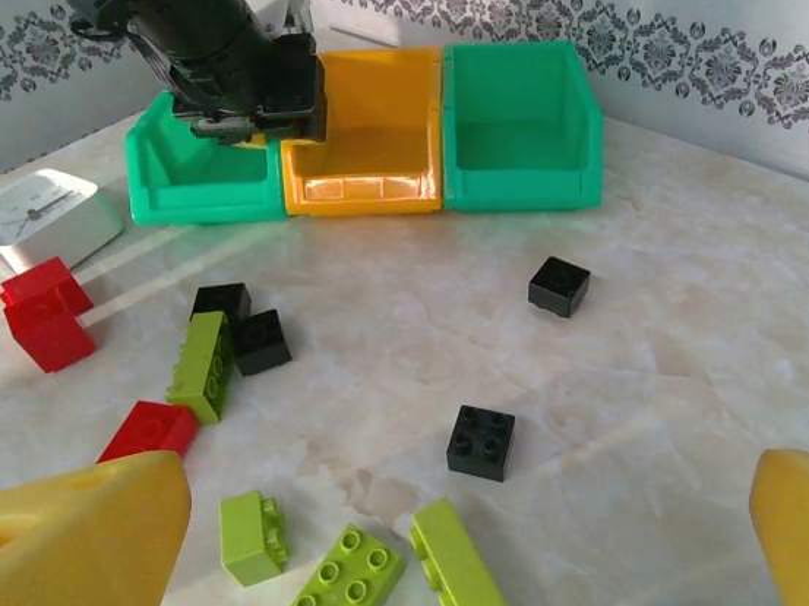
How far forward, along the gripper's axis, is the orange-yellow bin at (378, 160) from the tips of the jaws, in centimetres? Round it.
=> Something like 43 cm.
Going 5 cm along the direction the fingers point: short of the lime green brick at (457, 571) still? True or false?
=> true
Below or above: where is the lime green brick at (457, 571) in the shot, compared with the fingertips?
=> The lime green brick at (457, 571) appears below the fingertips in the shot.
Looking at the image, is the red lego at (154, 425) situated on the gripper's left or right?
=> Going by the photo, left.
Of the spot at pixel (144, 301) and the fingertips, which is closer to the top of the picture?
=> The spot at pixel (144, 301) is nearer the top of the picture than the fingertips.
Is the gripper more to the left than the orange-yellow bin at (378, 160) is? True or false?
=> false
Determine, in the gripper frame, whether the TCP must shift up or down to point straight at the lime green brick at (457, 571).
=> Move down.
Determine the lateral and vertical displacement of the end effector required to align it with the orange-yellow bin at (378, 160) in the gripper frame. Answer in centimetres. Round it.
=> Shift 8 cm left and 7 cm down.
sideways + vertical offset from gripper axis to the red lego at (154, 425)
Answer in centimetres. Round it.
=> Go 18 cm left and 15 cm down.
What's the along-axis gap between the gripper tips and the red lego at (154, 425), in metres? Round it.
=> 0.18 m from the fingertips.
